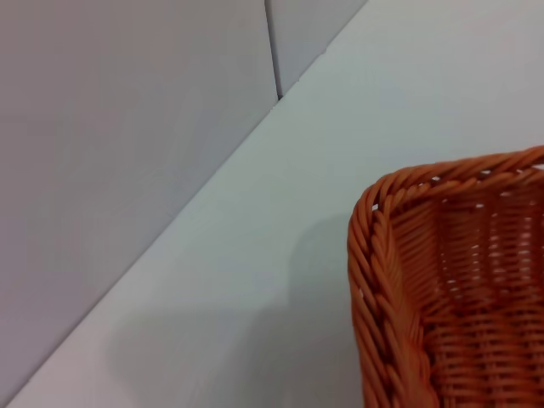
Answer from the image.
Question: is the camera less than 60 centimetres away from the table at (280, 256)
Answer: yes

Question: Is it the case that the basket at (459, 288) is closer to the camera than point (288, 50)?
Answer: yes

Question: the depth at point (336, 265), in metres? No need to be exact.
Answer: 0.30 metres

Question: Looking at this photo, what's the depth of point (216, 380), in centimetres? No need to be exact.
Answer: 27 centimetres

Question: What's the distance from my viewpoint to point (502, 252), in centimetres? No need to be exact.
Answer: 26 centimetres

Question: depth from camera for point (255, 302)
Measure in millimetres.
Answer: 290 millimetres

